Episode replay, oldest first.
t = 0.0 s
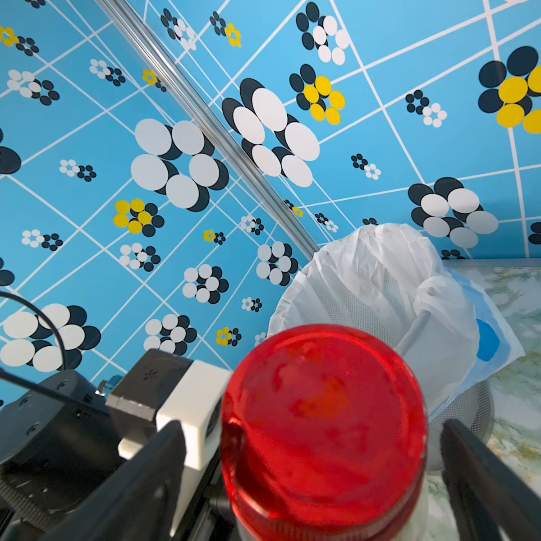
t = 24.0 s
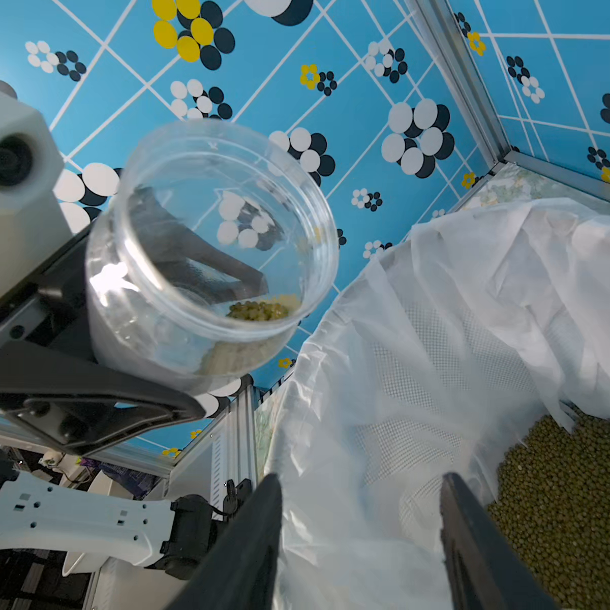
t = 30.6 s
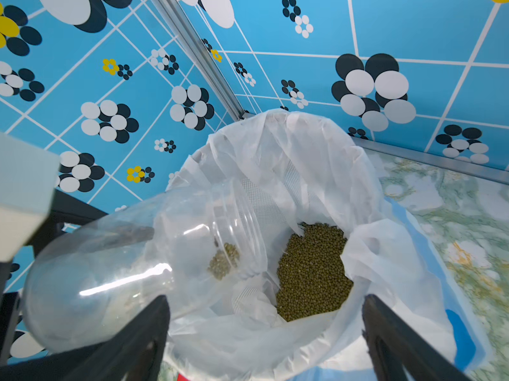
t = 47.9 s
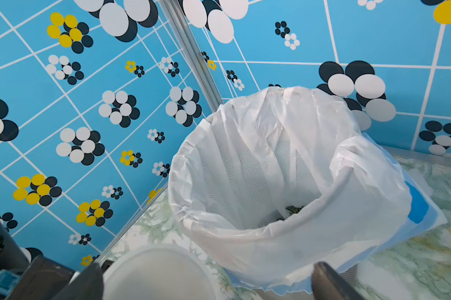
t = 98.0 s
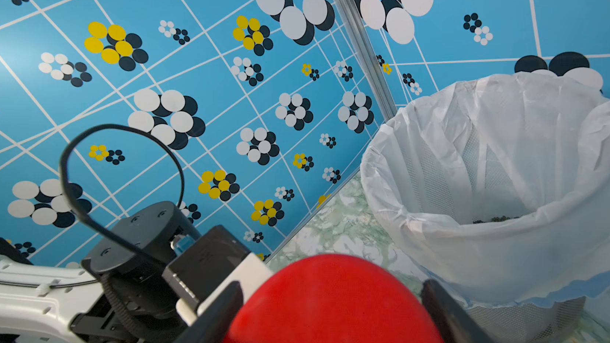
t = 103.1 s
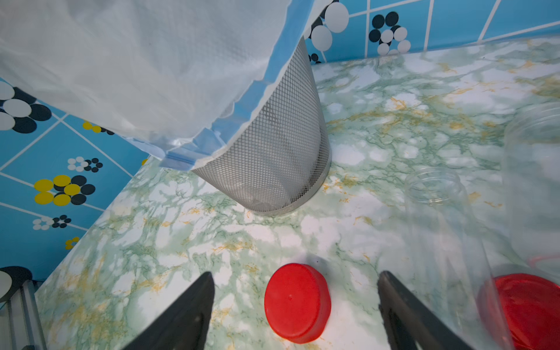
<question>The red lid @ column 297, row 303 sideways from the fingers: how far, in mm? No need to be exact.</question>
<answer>5 millimeters right</answer>
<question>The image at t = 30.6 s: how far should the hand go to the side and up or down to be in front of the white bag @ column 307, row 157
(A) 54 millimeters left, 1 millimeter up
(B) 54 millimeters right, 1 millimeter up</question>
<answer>B</answer>
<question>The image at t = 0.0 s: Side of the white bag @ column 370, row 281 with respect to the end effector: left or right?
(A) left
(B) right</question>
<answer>B</answer>
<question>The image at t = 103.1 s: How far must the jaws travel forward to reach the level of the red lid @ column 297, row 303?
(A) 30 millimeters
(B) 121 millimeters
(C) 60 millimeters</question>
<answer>C</answer>
